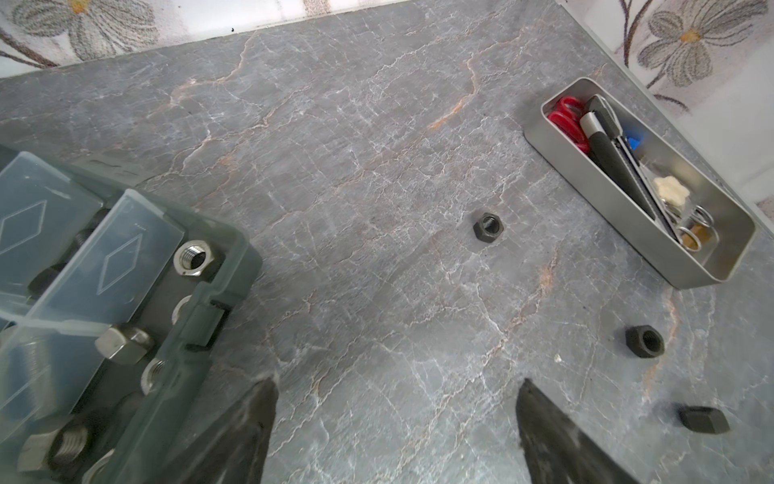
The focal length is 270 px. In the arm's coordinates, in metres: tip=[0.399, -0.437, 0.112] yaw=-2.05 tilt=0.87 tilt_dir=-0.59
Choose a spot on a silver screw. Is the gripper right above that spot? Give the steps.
Silver screw: at (123, 343)
Spot straight below the gripper: (373, 378)
Offset right in the image ≈ -0.145 m
Offset up in the image ≈ 0.021 m
Image right, in the arm's axes = (cos(yaw), sin(yaw)) = (cos(-2.05), sin(-2.05)) = (-0.461, -0.887)
Image up, in the arm's axes = (-sin(yaw), cos(yaw)) = (0.887, -0.461)
Move = offset right × image right + offset up × image up = -0.145 × (-0.461, -0.887) + 0.021 × (0.887, -0.461) = (0.085, 0.119) m
Goal = tip + move = (0.399, -0.437) + (0.085, 0.119) = (0.484, -0.318) m
Distance to move = √(0.085² + 0.119²) = 0.146 m
Lined up (within 0.02 m)? 0.146 ≥ 0.02, so no
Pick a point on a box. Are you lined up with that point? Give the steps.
Box: at (234, 268)
Spot straight below the gripper: (373, 378)
Offset right in the image ≈ -0.085 m
Offset up in the image ≈ 0.057 m
Image right, in the arm's axes = (cos(yaw), sin(yaw)) = (cos(-2.05), sin(-2.05)) = (-0.461, -0.887)
Image up, in the arm's axes = (-sin(yaw), cos(yaw)) = (0.887, -0.461)
Move = offset right × image right + offset up × image up = -0.085 × (-0.461, -0.887) + 0.057 × (0.887, -0.461) = (0.090, 0.049) m
Goal = tip + move = (0.399, -0.437) + (0.090, 0.049) = (0.489, -0.388) m
Distance to move = √(0.090² + 0.049²) = 0.102 m
Lined up (within 0.02 m)? 0.102 ≥ 0.02, so no
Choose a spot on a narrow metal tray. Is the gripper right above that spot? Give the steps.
Narrow metal tray: at (589, 193)
Spot straight below the gripper: (373, 378)
Offset right in the image ≈ 0.198 m
Offset up in the image ≈ 0.144 m
Image right, in the arm's axes = (cos(yaw), sin(yaw)) = (cos(-2.05), sin(-2.05)) = (-0.461, -0.887)
Image up, in the arm's axes = (-sin(yaw), cos(yaw)) = (0.887, -0.461)
Move = offset right × image right + offset up × image up = 0.198 × (-0.461, -0.887) + 0.144 × (0.887, -0.461) = (0.036, -0.242) m
Goal = tip + move = (0.399, -0.437) + (0.036, -0.242) = (0.435, -0.679) m
Distance to move = √(0.036² + (-0.242)²) = 0.245 m
Lined up (within 0.02 m)? 0.245 ≥ 0.02, so no
